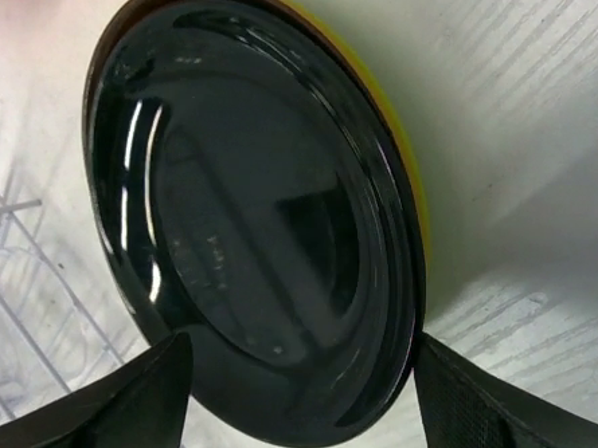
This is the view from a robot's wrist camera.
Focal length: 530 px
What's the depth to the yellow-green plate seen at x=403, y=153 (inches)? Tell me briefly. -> Roughly 5 inches.
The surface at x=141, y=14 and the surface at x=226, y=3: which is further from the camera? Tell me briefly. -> The surface at x=141, y=14, I'd say.
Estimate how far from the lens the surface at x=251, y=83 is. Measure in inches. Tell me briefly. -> The surface at x=251, y=83 sits about 6 inches away.
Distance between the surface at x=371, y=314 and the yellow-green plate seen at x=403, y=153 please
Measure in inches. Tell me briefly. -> They're about 2 inches apart.
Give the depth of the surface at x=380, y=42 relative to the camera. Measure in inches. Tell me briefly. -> Its depth is about 6 inches.
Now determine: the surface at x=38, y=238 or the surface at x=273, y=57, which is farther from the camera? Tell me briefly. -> The surface at x=38, y=238 lies farther out.
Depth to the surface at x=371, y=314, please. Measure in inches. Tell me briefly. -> Maybe 6 inches.
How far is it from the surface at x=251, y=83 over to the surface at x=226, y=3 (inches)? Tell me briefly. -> About 1 inch apart.
